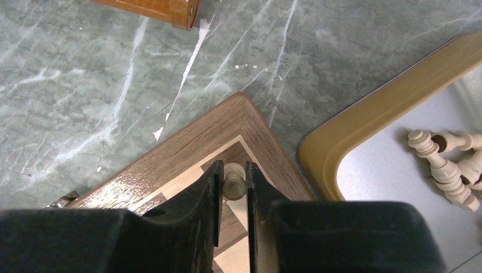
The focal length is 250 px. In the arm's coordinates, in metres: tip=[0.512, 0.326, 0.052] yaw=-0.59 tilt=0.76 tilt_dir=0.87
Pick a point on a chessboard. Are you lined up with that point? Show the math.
Chessboard: at (229, 136)
Where the gripper would land if lowered vertically: (236, 166)
Offset right in the picture ≈ -0.003 m
Offset up in the picture ≈ 0.016 m
Picture right, in the arm's axes = (cos(yaw), sin(yaw)) = (cos(-0.59), sin(-0.59)) = (0.831, -0.556)
Picture up, in the arm's axes = (-sin(yaw), cos(yaw)) = (0.556, 0.831)
Move = offset right * picture right + offset up * picture up = -0.003 * (0.831, -0.556) + 0.016 * (0.556, 0.831) = (0.006, 0.015) m
New position = tip + move = (0.512, 0.326) + (0.006, 0.015) = (0.518, 0.341) m
Distance to move = sqrt(0.006^2 + 0.015^2) = 0.016 m
Lined up (within 0.02 m)? 0.016 < 0.02, so yes
